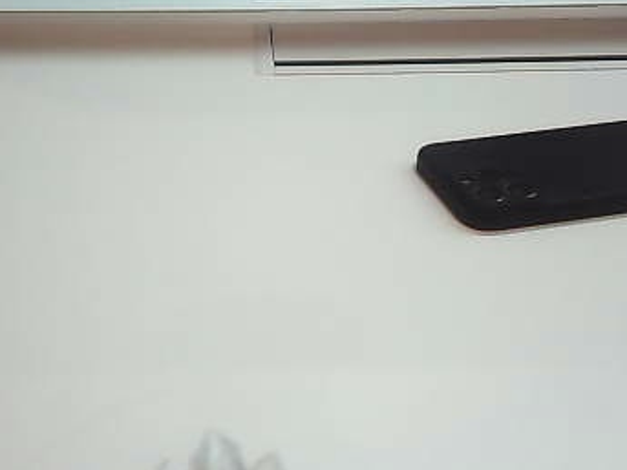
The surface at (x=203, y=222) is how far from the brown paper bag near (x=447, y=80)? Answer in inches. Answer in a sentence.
I can't spot any brown paper bag.

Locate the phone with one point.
(x=578, y=172)

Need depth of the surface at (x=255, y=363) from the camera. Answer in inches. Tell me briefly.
13.4 in.

